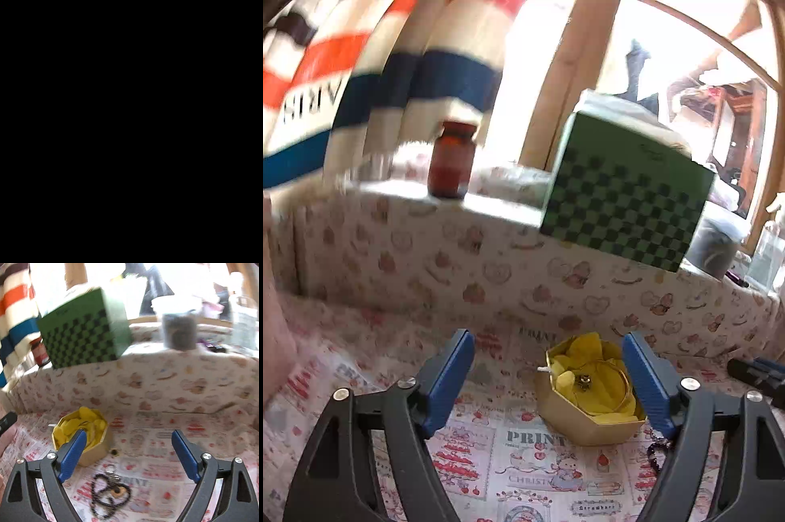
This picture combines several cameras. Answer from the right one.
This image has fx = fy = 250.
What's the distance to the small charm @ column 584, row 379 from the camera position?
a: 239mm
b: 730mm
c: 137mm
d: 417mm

a

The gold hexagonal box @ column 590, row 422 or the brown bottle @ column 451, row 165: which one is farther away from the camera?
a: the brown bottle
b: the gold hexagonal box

a

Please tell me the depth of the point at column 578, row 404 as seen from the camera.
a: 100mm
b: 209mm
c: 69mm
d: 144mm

b

